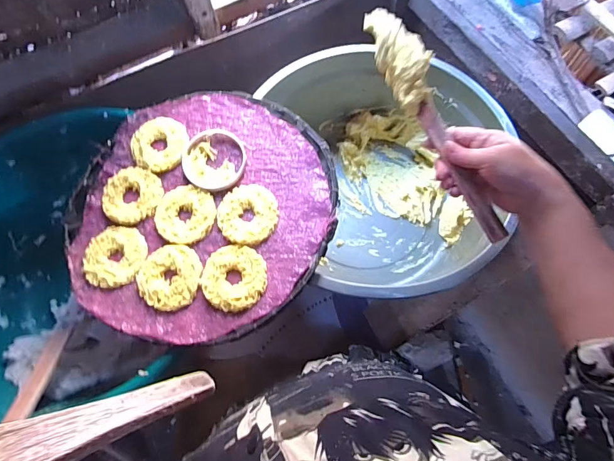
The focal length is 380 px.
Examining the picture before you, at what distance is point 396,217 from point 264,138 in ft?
0.94

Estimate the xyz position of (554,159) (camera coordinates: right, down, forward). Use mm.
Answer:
(372, -107, 560)

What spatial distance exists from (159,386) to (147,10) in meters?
0.69

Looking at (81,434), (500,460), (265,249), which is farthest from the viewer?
(265,249)

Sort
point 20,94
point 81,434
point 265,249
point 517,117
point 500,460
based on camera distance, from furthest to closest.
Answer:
point 20,94, point 517,117, point 265,249, point 81,434, point 500,460

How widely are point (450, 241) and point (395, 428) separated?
42.9 cm

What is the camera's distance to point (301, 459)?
283 millimetres

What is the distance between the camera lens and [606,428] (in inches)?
9.22

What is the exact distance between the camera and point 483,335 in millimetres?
1230

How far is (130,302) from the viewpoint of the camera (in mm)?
477

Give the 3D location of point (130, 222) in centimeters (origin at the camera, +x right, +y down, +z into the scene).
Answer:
(-23.6, -1.1, 51.1)

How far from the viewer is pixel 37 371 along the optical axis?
47.2 centimetres

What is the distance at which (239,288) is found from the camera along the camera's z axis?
464 millimetres

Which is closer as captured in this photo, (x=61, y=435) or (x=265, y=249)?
(x=61, y=435)

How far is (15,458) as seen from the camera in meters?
0.23

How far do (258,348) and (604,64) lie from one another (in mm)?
801

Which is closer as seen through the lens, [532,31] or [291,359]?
[291,359]

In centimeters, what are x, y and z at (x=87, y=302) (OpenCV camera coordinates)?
(-27.2, 8.9, 47.7)

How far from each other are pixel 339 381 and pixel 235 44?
57.3 centimetres

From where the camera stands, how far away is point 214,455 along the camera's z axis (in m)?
0.32

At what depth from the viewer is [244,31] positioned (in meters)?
0.65

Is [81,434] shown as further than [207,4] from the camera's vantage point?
No

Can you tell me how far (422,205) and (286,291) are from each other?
0.35 meters
